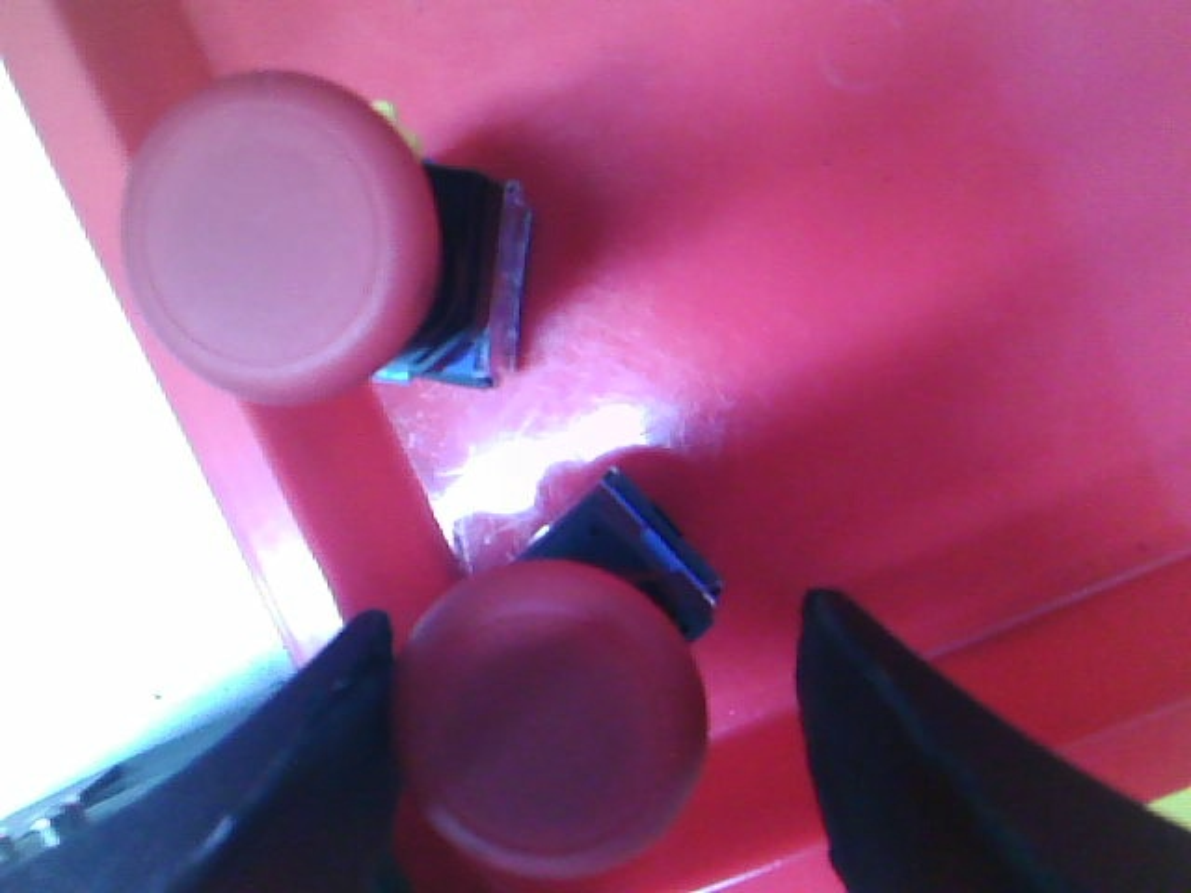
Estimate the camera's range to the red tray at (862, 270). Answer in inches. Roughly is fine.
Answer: 7
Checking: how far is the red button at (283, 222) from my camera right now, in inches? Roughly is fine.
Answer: 4
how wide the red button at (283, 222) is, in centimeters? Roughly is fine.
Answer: 4
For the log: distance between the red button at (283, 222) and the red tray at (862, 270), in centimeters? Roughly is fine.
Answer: 11
